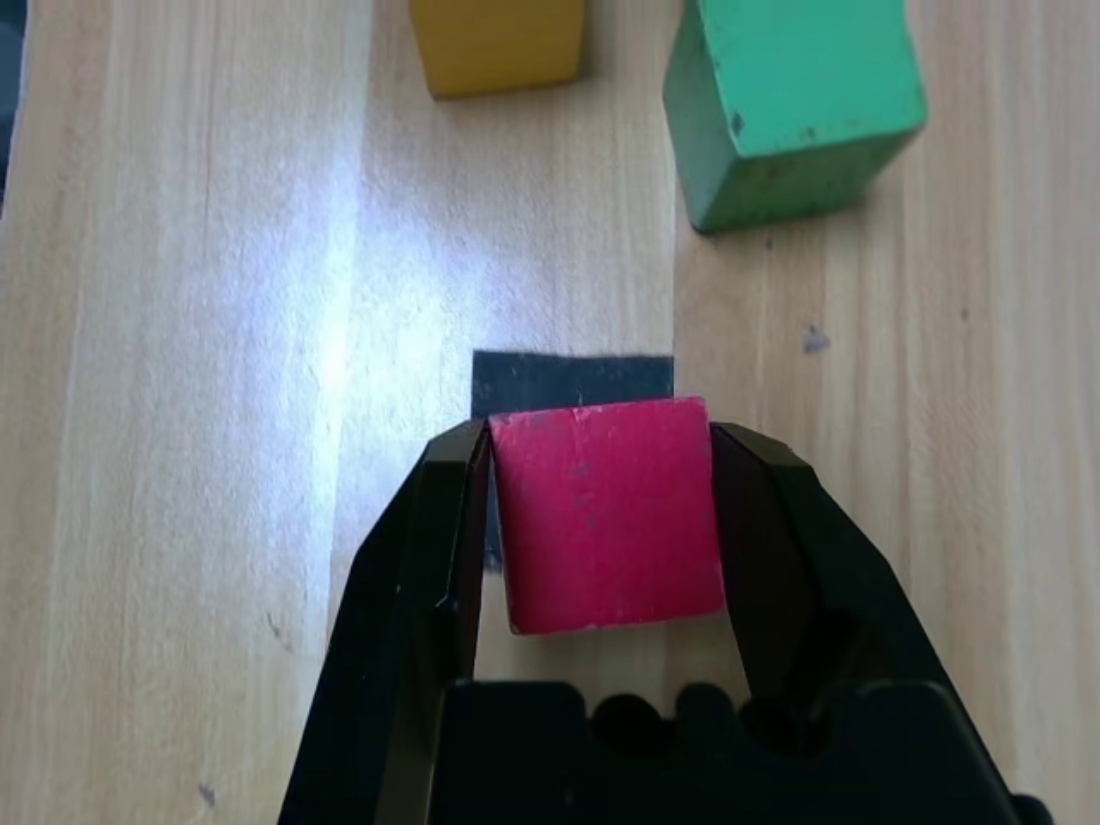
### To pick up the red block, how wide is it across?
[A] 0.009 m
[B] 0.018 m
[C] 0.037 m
[C]

